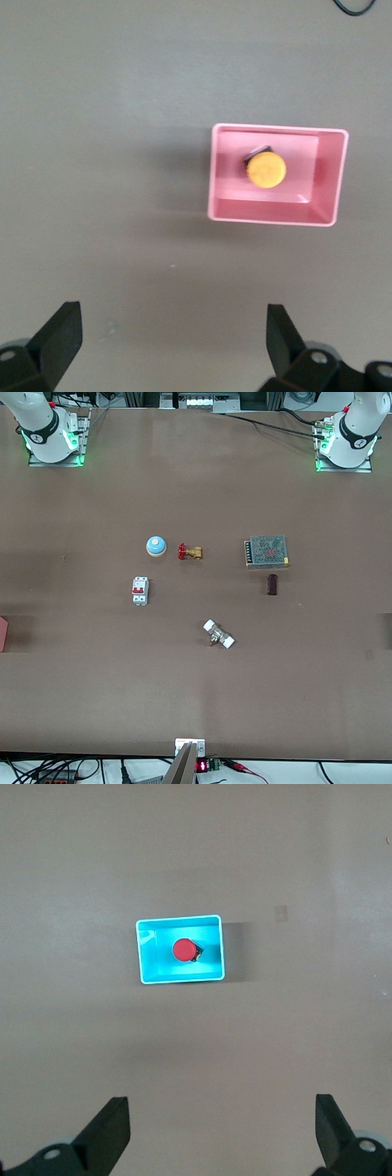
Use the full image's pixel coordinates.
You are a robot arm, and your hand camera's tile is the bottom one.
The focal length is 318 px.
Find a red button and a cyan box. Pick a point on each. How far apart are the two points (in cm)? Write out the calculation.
Red button: pixel (185, 949), depth ≈ 52.3 cm
Cyan box: pixel (148, 951), depth ≈ 56.2 cm
Gap across the image ≈ 7.4 cm
Depth gap = 56.2 − 52.3 = 3.9 cm
Distance = √(gap across the image² + depth gap²) = √(7.4² + 3.9²) = 8.4 cm
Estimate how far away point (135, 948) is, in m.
0.606
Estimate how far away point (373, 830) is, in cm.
56.4
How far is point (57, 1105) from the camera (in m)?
0.645
